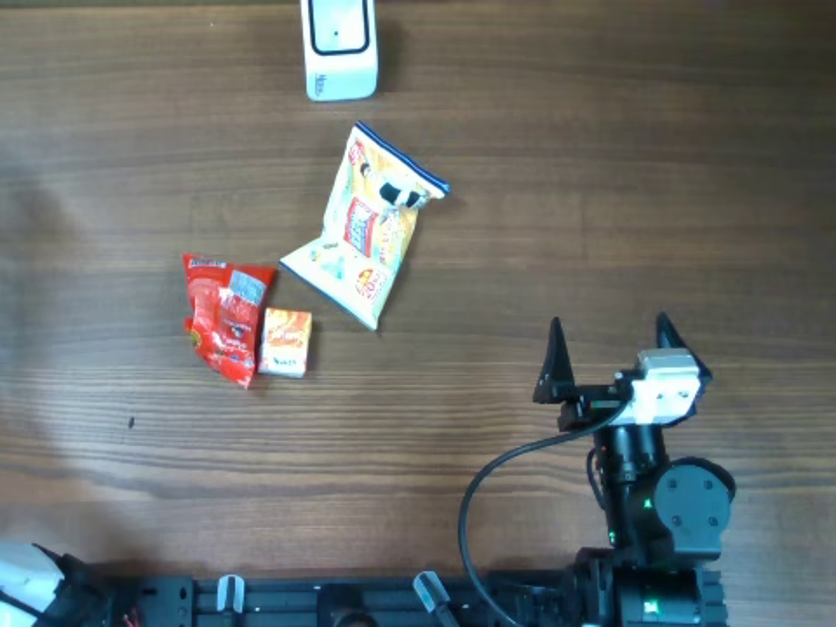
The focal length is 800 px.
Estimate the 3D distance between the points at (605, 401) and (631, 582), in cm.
14.7
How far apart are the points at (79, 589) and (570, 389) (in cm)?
45.7
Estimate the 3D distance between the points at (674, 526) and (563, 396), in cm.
15.3
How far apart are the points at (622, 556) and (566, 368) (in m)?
0.160
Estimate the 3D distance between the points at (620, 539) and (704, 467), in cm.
10.3
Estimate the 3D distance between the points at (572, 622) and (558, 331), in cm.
26.6
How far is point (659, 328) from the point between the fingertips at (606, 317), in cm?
4.9
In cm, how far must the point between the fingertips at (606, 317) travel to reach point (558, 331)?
5.5
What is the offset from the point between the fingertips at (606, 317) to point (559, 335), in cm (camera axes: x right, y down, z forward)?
-5.0, 1.6, -2.0
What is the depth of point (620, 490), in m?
0.667
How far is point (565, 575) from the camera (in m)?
0.728
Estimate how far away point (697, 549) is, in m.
0.573
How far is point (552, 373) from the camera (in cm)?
69.4
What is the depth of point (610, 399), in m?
0.680
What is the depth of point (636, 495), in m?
0.622
